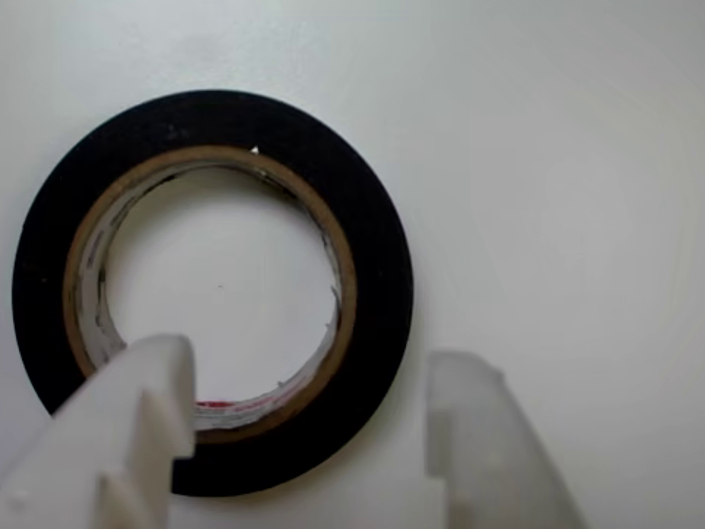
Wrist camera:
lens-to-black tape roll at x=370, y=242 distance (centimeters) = 13
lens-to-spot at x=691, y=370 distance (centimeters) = 14
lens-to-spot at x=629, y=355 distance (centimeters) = 14
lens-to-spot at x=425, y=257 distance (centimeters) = 14
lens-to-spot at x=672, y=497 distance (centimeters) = 14
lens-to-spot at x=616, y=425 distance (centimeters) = 14
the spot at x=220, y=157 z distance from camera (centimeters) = 13
